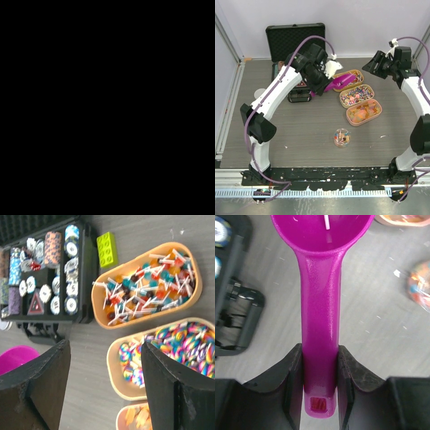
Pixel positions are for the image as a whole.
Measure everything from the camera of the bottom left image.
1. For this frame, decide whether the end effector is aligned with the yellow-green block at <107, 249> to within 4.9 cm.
No
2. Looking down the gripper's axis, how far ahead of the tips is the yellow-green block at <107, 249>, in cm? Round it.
28 cm
